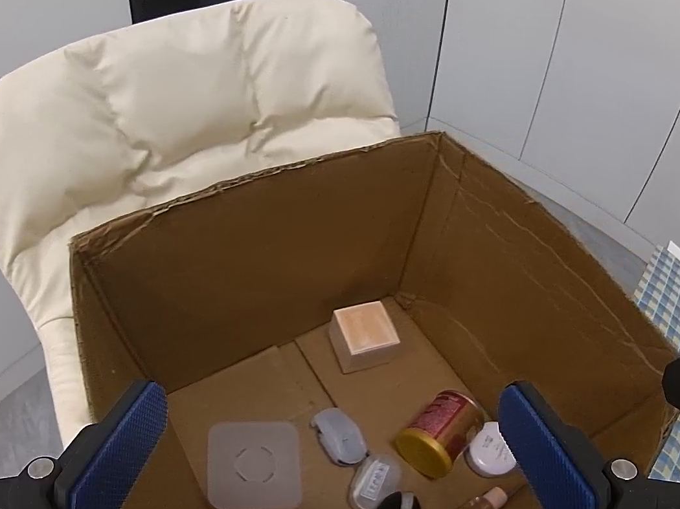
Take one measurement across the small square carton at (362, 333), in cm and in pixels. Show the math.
Actual size ≈ 6.3 cm
Edges: (353, 305), (373, 366)
Apparent size = sqrt((373 - 353)^2 + (366 - 305)^2) = 64 px
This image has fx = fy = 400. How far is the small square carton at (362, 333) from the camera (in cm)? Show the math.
Distance from the camera = focal length * actual size / apparent size = 400 * 6.3 / 64 = 39.4 cm
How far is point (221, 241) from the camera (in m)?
0.264
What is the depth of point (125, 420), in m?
0.082
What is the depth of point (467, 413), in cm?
31.3
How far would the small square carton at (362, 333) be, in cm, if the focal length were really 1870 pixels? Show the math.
Distance from the camera = focal length * actual size / apparent size = 1870 * 6.3 / 64 = 184.1 cm
